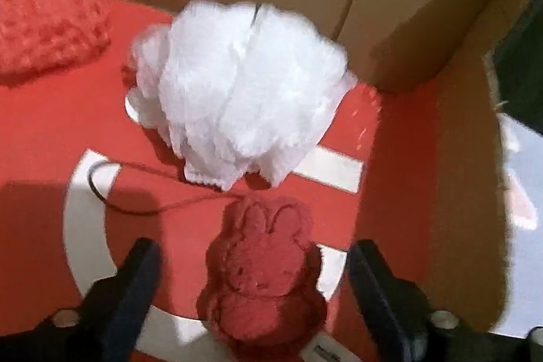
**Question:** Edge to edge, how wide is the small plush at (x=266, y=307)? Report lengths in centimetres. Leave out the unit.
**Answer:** 3.9

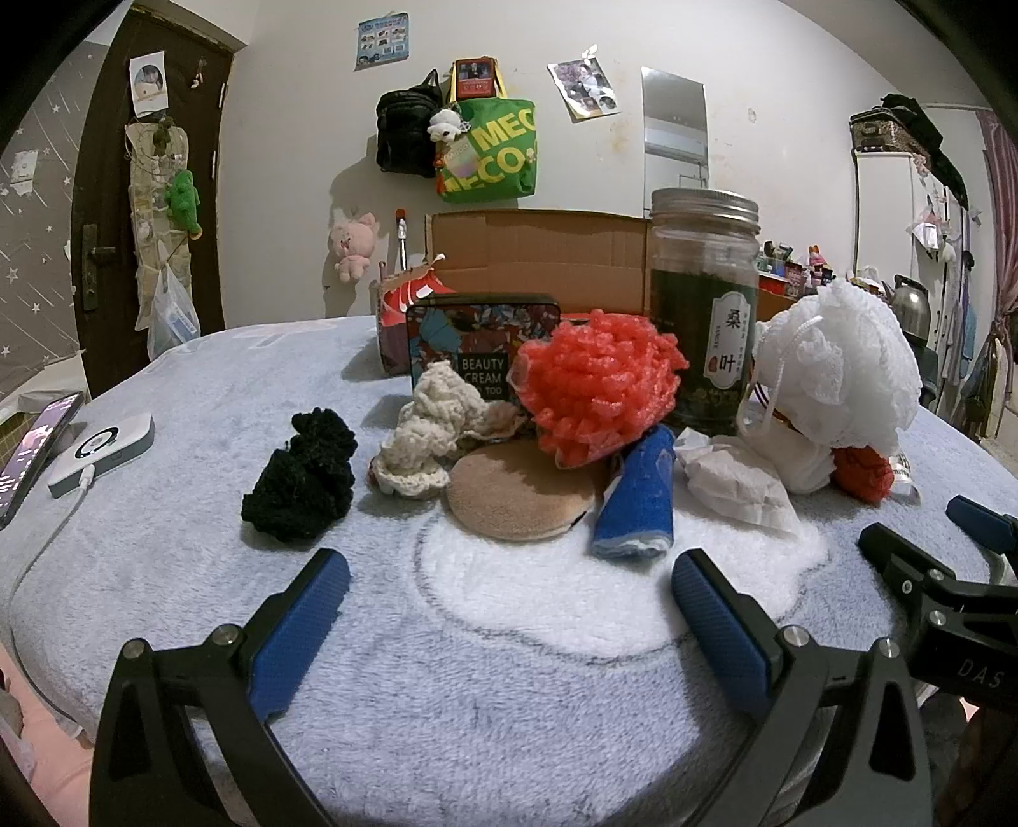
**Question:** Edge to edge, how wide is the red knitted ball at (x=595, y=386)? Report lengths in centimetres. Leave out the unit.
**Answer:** 4.3

